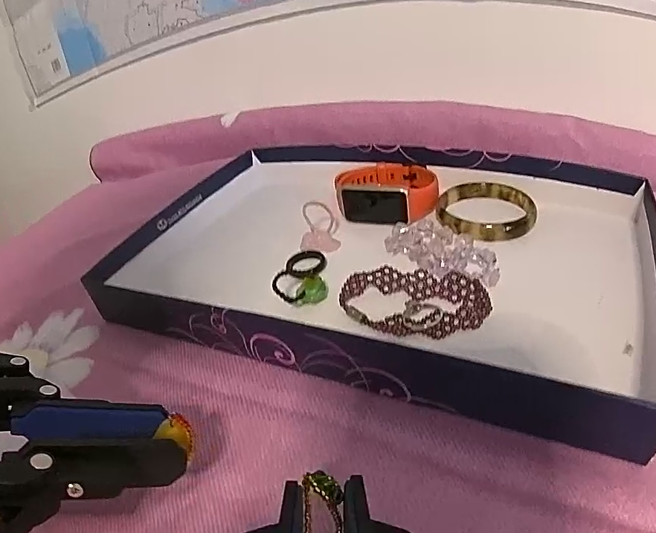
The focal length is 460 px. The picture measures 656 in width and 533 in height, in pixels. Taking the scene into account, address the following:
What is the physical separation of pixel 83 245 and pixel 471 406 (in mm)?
354

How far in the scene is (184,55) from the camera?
46.0 centimetres

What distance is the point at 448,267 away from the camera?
0.223 m

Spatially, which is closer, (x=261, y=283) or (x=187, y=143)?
(x=261, y=283)

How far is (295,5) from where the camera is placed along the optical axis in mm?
371

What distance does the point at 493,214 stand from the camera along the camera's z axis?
0.877 ft

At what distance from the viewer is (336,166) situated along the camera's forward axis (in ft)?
1.112

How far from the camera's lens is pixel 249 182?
366 millimetres

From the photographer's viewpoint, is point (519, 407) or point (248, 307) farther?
point (248, 307)

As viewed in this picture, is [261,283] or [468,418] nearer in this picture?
[468,418]

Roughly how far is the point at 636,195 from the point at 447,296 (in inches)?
6.02

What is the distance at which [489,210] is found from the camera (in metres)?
0.272

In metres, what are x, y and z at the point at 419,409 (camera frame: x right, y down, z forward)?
(0.034, 0.052, 0.161)

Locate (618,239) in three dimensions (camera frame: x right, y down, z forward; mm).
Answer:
(168, -26, 230)

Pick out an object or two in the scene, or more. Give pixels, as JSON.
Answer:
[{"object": "green-stoned ring", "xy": [321, 515]}]

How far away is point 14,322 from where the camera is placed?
0.959ft

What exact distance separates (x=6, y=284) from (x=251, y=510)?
1.197ft

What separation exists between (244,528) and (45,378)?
16.8cm
